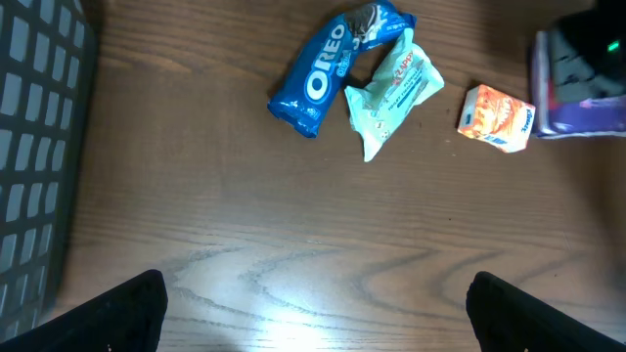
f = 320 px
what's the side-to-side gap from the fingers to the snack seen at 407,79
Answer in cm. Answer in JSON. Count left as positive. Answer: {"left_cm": -9.1}
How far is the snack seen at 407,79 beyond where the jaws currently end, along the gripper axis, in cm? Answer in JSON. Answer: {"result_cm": 25.3}
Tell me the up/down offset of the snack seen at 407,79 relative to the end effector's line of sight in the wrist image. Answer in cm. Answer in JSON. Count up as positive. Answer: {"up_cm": 2.0}
